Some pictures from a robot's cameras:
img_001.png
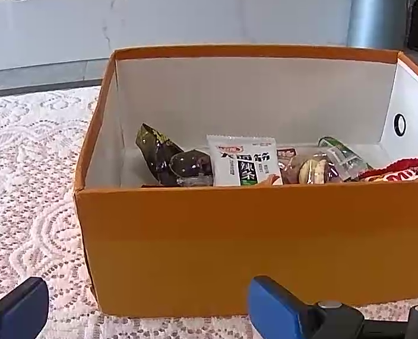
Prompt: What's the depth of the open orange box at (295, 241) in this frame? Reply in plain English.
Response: The open orange box at (295, 241) sits about 25.8 cm away.

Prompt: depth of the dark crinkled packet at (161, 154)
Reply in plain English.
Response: 39.1 cm.

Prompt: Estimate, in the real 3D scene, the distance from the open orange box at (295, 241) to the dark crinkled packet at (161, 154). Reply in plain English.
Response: approx 17.2 cm

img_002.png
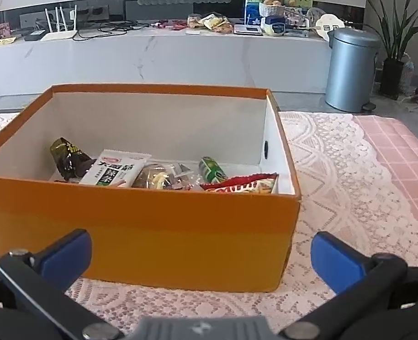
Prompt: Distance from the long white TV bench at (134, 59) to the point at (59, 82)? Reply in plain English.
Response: About 45.1 cm.

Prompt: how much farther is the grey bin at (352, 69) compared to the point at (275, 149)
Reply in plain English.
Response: The grey bin at (352, 69) sits 116.9 cm further back.

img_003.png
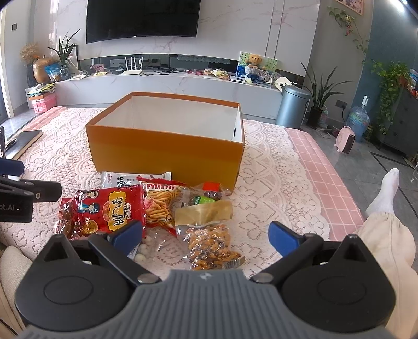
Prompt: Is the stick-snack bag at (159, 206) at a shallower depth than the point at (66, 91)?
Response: Yes.

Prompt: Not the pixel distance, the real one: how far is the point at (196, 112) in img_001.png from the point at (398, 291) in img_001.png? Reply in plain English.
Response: About 25.0 cm.

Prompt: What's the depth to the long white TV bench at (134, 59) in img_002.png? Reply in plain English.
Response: Depth: 167.8 cm.

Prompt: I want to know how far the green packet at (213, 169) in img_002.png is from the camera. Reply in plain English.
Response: The green packet at (213, 169) in img_002.png sits about 41.7 cm away.

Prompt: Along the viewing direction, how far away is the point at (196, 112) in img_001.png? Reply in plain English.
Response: That's 43.4 cm.

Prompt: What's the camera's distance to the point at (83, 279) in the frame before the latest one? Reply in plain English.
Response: Estimated at 30.3 cm.

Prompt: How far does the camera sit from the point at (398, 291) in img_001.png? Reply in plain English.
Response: 30.3 cm, roughly.

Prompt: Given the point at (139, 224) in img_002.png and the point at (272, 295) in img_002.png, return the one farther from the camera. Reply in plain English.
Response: Farther: the point at (272, 295) in img_002.png

